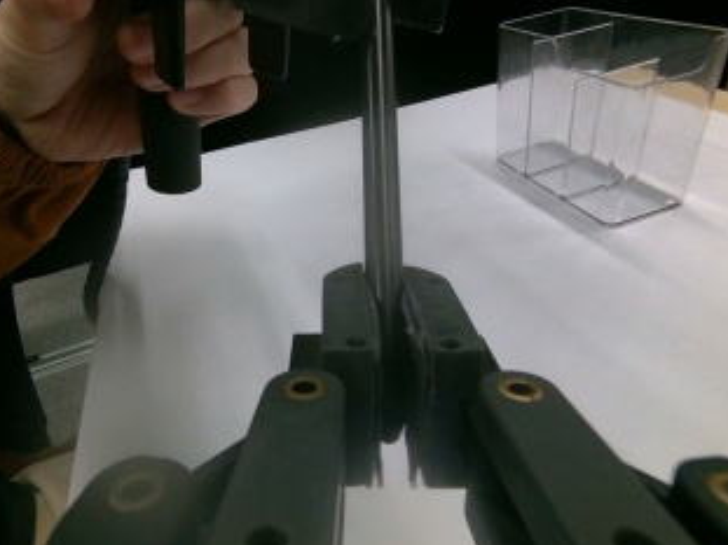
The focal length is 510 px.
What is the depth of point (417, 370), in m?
0.083
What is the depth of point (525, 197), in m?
0.351
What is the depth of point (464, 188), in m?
0.377
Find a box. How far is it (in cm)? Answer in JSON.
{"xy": [649, 66], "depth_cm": 27.8}
